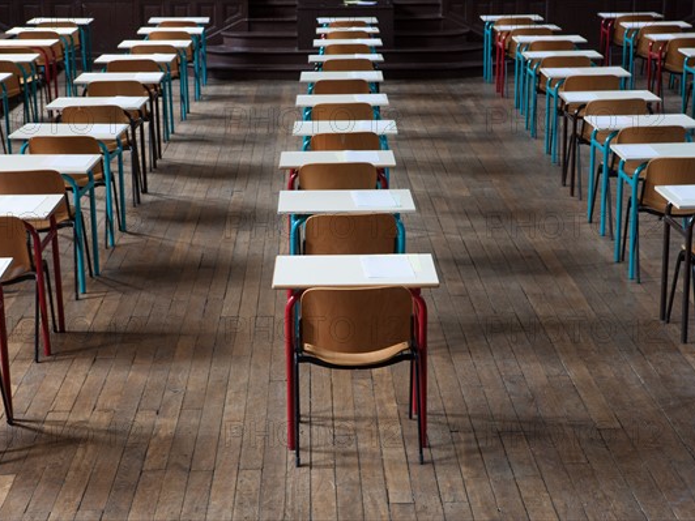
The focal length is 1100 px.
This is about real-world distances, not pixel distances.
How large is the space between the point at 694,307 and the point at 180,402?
8.74ft

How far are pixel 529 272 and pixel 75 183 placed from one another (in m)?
2.67

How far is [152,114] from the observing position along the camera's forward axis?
877 centimetres

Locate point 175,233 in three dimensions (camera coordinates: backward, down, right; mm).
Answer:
(-7369, -183, -1145)

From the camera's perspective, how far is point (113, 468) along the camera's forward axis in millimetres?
4262

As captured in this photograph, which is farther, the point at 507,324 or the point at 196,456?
the point at 507,324

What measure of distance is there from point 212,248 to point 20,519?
10.8 feet

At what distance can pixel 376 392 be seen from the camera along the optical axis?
4.92 metres

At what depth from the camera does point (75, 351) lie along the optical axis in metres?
5.40

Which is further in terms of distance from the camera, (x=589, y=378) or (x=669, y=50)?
(x=669, y=50)

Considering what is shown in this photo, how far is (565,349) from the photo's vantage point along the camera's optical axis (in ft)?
17.7

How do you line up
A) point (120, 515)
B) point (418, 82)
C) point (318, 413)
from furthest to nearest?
point (418, 82), point (318, 413), point (120, 515)

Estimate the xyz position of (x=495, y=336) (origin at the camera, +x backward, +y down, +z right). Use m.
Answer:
(-5.57, 0.38, 0.75)

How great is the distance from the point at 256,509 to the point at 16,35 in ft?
34.5

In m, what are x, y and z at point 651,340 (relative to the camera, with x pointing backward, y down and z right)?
(-5.49, 0.40, 1.51)

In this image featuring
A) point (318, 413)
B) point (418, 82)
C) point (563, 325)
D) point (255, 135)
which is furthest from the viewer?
point (418, 82)

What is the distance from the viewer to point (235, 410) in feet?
15.6

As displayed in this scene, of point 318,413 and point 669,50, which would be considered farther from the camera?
point 669,50

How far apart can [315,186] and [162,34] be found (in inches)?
258

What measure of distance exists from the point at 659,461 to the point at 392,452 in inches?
40.6

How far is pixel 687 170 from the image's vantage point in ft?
19.5

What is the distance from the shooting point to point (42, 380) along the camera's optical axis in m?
5.06

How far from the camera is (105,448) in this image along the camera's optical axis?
4419 millimetres
